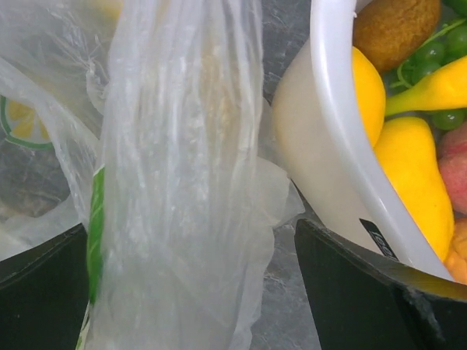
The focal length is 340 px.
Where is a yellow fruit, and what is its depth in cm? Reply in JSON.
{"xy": [405, 148], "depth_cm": 21.4}
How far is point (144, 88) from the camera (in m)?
0.119
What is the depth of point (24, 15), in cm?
24.0
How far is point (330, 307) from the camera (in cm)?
11.0
